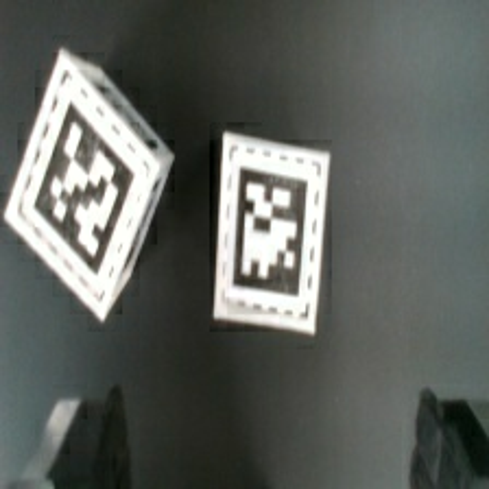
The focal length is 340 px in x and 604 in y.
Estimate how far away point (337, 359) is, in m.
0.138
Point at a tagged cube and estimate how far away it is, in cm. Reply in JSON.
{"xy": [271, 195], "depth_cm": 9.9}
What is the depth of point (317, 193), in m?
0.099
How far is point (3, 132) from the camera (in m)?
0.120
